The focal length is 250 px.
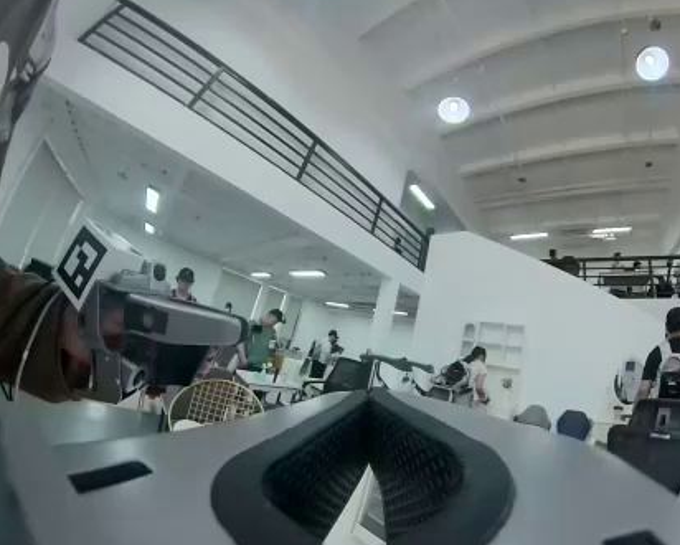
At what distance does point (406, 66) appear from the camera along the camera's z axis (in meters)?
3.786

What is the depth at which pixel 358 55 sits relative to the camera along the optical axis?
3626mm

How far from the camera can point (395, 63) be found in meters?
3.793

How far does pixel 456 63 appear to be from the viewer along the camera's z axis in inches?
128.06

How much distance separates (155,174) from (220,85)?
1.437 m

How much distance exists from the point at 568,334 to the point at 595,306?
57.0 cm

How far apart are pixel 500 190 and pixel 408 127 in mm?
3402

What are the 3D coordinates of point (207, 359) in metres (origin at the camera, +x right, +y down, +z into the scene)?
(-0.132, 0.085, 0.228)

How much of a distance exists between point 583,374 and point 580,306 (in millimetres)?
946

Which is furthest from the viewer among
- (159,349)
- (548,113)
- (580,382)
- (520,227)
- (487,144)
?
(520,227)

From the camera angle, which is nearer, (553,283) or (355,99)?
(553,283)

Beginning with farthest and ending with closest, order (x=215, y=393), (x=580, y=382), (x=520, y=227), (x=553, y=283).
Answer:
1. (x=520, y=227)
2. (x=553, y=283)
3. (x=580, y=382)
4. (x=215, y=393)

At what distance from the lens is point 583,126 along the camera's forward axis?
3.204m

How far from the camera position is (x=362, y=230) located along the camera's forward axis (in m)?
3.570

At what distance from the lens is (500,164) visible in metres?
4.943

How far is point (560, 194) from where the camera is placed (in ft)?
15.811

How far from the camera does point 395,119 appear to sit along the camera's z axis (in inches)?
169.50

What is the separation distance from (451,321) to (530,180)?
15.072 ft

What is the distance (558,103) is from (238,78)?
17.881ft

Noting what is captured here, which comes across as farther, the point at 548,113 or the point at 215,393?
the point at 548,113

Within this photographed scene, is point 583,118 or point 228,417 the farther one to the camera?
point 583,118

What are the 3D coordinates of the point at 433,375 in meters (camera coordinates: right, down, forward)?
(1.405, 1.601, 3.506)

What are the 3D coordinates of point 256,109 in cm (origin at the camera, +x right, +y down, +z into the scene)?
(-102.5, -190.9, 260.9)
